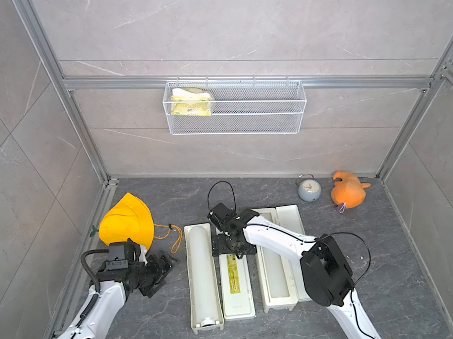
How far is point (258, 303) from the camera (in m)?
0.888
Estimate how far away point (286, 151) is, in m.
1.167
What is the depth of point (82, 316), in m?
0.485
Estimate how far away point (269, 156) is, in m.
1.195
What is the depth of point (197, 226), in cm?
100.1
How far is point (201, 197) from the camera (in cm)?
116.6
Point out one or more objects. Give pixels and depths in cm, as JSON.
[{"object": "small grey alarm clock", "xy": [309, 189], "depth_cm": 113.2}, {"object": "orange plush toy", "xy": [349, 191], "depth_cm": 107.7}]
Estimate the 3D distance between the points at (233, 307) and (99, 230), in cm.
54.5
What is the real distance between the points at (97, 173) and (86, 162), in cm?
8.0
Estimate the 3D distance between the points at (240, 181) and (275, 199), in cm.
16.9
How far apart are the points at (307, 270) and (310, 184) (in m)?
0.625
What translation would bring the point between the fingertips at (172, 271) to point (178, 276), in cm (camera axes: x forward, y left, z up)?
7.1, -0.4, -3.5
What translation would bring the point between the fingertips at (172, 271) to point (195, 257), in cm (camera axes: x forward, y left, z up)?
5.2, -6.3, 3.2
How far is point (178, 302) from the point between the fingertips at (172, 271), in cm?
10.4
